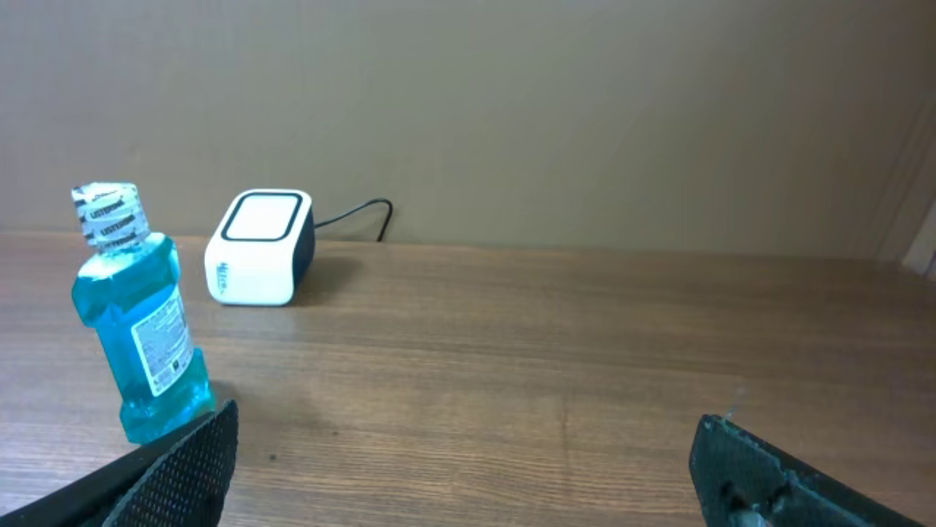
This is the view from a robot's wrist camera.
If the gripper pulled the white barcode scanner sideways toward itself, which way would the white barcode scanner slide, left or right, from the camera's view? Answer in JSON. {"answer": "right"}
If the gripper pushed the bottle near column 125, row 292 sideways away from itself, which way would the bottle near column 125, row 292 slide, left or right, from the camera's view? Answer in JSON. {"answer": "left"}
With col = int(2 * x / width), which index would the white barcode scanner get, column 1 or column 0? Answer in JSON. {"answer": "column 0"}
